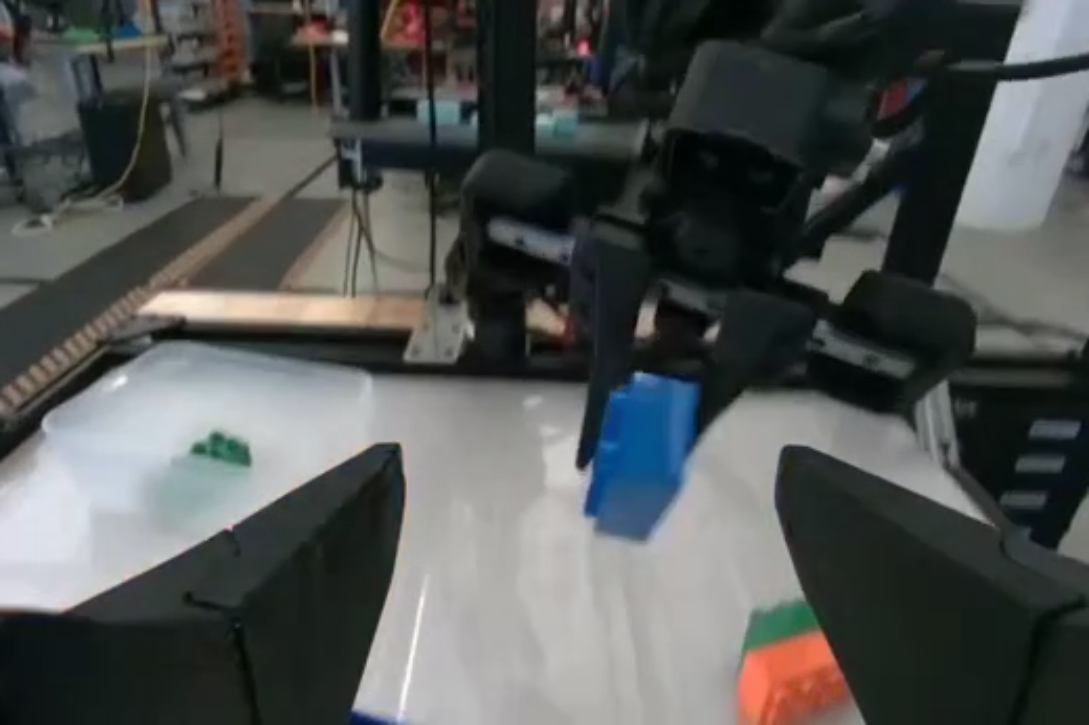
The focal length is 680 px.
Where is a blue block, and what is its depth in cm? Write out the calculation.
Position in the image: (648, 428)
Edges: (597, 447), (682, 466)
Apparent size = sqrt((682 - 597)**2 + (466 - 447)**2) = 87 px
True size ~ 2.4 cm
Distance from the camera = focal length * true size / apparent size = 680 * 2.4 / 87 = 18.8 cm
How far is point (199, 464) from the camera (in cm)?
40.9
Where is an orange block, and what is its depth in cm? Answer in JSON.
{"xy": [792, 684], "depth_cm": 32.5}
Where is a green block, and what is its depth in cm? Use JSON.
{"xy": [784, 621], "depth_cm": 35.2}
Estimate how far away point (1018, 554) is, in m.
0.069
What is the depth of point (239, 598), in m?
0.061
